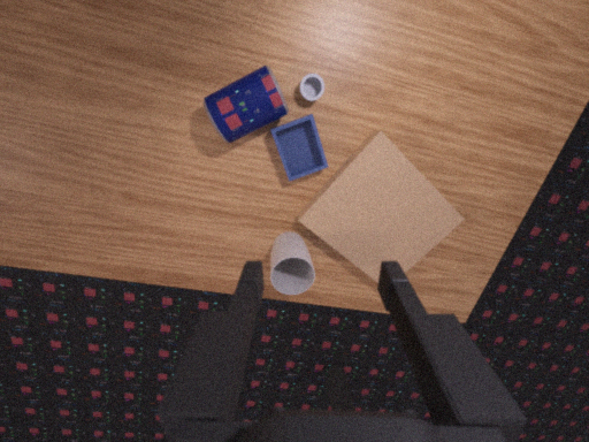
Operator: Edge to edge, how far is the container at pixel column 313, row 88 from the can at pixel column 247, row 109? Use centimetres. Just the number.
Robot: 3.0
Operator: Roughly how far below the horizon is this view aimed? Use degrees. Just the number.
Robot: 68
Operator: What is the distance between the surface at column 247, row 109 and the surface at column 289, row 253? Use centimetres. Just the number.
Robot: 22.8
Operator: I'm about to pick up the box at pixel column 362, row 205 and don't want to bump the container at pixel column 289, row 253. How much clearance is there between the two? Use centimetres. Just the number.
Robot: 2.7
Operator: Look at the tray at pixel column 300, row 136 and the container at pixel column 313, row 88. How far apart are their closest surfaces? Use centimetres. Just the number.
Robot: 2.0
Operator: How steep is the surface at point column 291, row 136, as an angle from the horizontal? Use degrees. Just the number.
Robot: 0
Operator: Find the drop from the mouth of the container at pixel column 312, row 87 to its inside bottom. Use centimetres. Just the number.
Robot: 2.3
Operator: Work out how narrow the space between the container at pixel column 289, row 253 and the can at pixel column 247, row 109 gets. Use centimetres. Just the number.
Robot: 19.2
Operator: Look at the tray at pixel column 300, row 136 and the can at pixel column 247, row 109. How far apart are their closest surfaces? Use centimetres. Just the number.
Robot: 1.0
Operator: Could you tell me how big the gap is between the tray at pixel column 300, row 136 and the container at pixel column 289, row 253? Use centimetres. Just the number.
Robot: 10.6
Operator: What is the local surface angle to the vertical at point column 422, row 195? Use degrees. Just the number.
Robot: 90
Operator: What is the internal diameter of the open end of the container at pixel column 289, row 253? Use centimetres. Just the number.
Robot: 7.1
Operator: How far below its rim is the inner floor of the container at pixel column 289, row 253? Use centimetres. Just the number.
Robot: 10.8
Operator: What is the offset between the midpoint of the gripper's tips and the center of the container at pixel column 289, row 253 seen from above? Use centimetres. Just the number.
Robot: 16.3
